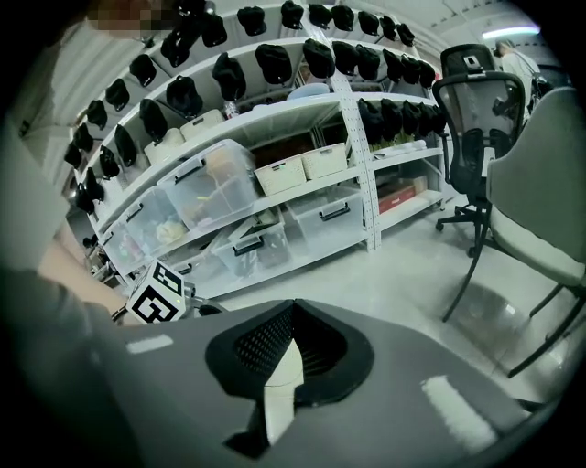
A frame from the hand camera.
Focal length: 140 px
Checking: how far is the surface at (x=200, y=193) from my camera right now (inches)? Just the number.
21.1
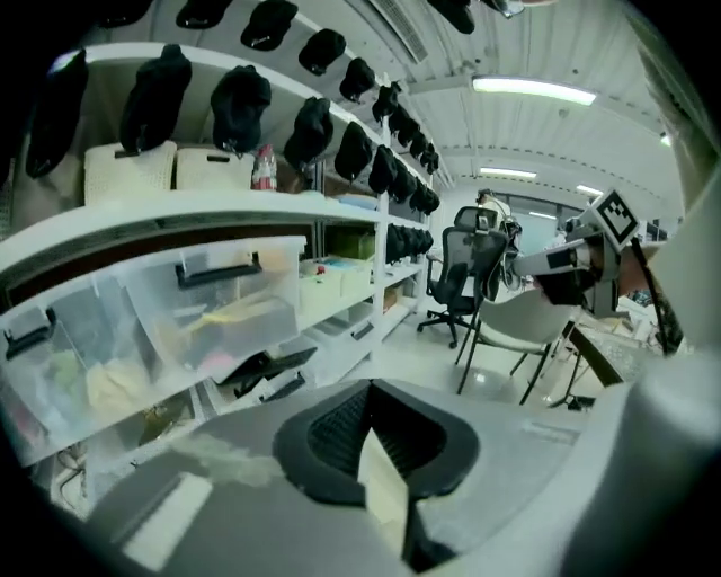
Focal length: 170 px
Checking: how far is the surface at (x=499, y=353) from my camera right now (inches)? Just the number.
48.0
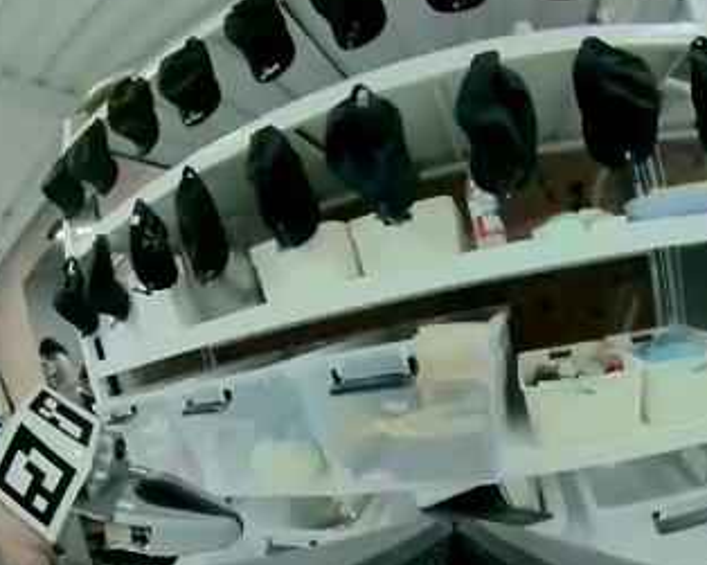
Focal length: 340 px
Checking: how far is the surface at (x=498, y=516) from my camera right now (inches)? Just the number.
21.5
